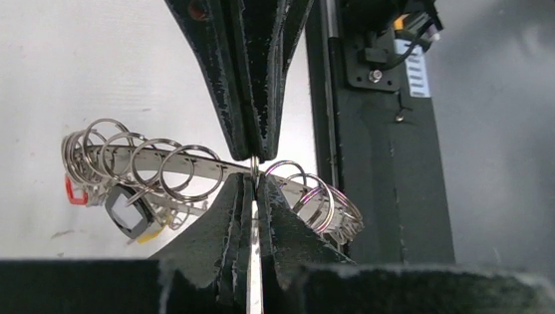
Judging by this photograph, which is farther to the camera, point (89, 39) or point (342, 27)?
point (342, 27)

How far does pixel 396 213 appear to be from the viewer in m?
0.466

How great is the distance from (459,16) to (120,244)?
508 mm

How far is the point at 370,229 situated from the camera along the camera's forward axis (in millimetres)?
450

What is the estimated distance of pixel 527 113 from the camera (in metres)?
0.580

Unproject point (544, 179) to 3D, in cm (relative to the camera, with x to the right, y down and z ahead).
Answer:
(33.9, 2.8, 56.1)

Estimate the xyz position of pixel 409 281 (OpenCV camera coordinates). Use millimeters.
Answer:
(10, 9, 34)

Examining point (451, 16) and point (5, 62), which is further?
point (451, 16)

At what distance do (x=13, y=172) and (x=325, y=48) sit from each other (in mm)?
336

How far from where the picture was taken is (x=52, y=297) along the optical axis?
1.25 inches

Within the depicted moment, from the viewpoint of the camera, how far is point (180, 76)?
414 mm

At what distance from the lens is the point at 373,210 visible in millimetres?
457

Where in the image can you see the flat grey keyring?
(176, 159)

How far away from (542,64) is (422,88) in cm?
22.5

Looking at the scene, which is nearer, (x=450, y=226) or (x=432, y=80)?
(x=450, y=226)

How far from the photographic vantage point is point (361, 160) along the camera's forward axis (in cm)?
46.7

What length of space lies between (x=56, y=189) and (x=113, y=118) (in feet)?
0.254

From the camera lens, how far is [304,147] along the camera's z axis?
1.457ft
